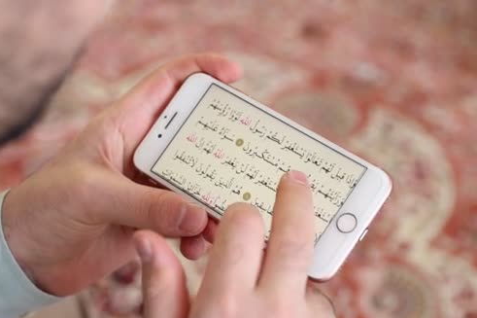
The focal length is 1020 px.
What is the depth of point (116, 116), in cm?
57.6
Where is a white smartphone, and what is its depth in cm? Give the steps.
Pixel: (255, 163)
Endpoints: (157, 119), (373, 216)
Apparent size = sqrt((373 - 157)**2 + (216 - 119)**2) = 237 px
True size ~ 13.2 cm
Depth = focal length * true size / apparent size = 1020 * 13.2 / 237 = 56.8 cm
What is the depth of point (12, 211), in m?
0.571
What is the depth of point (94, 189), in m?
0.547
